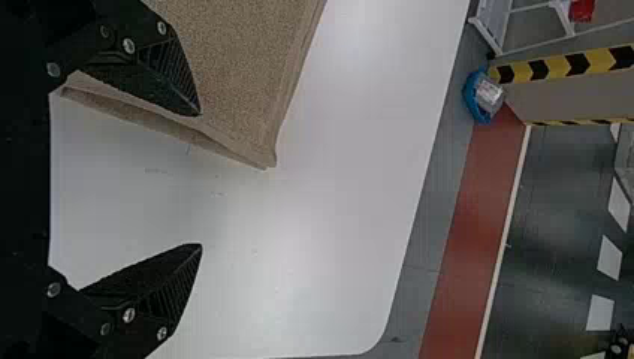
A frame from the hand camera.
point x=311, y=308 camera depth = 0.338 metres
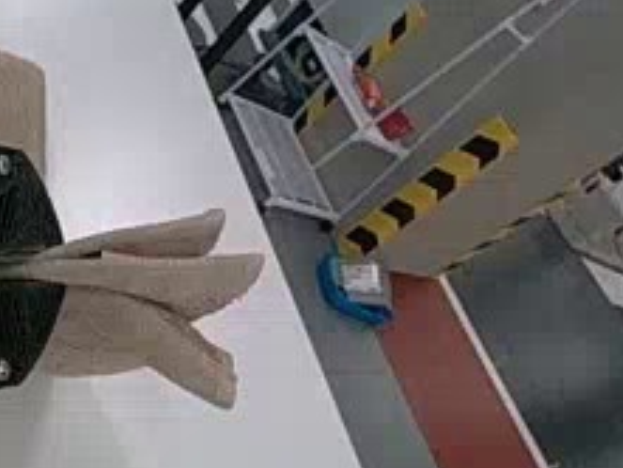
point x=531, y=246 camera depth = 5.095 metres
